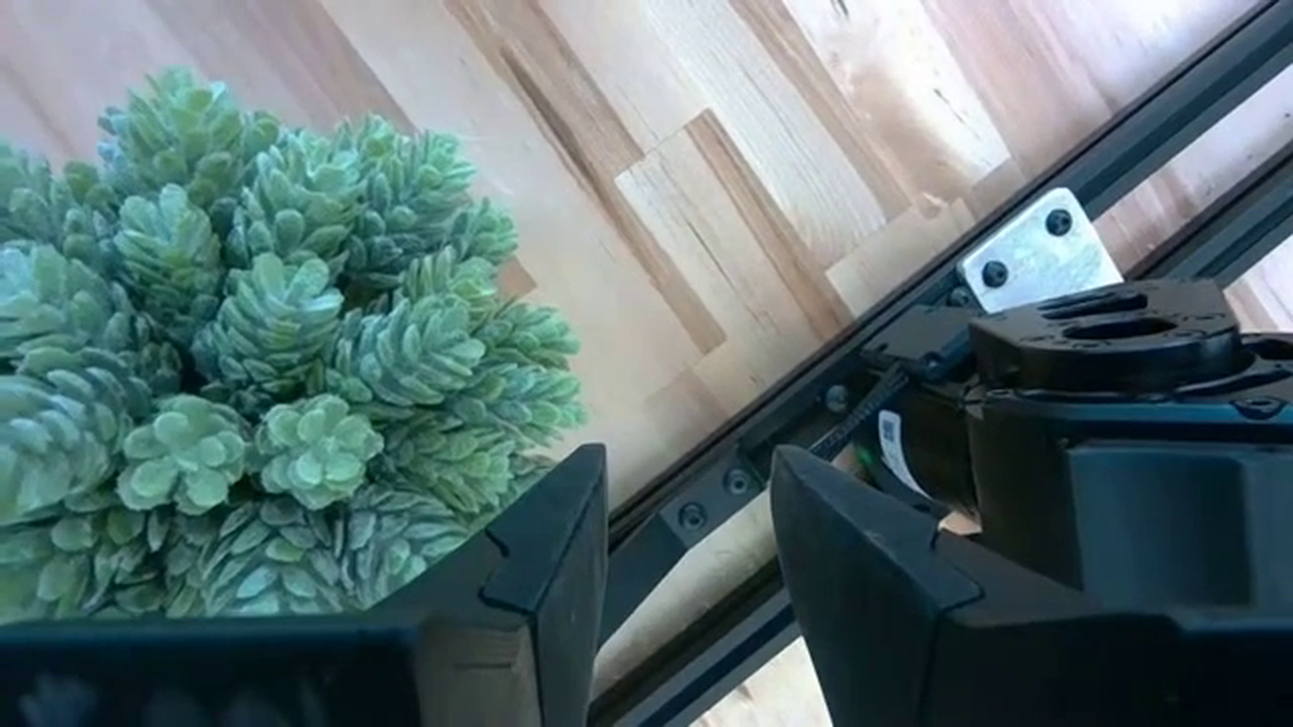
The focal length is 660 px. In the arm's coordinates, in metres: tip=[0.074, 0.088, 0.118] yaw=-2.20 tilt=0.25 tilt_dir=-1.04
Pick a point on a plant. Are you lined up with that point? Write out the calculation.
Plant: at (265, 346)
Going straight down, the gripper lands at: (638, 363)
Gap right in the image ≈ -0.074 m
Gap up in the image ≈ 0.020 m
Image right, in the arm's axes = (cos(yaw), sin(yaw)) = (cos(-2.20), sin(-2.20)) = (-0.589, -0.808)
Image up, in the arm's axes = (-sin(yaw), cos(yaw)) = (0.808, -0.589)
Move = gap right · image right + gap up · image up = -0.074 · (-0.589, -0.808) + 0.020 · (0.808, -0.589) = (0.060, 0.048) m
New position = tip + move = (0.074, 0.088) + (0.060, 0.048) = (0.134, 0.136) m
Distance to move = √(0.060² + 0.048²) = 0.077 m
Lined up (within 0.02 m)? 0.077 ≥ 0.02, so no
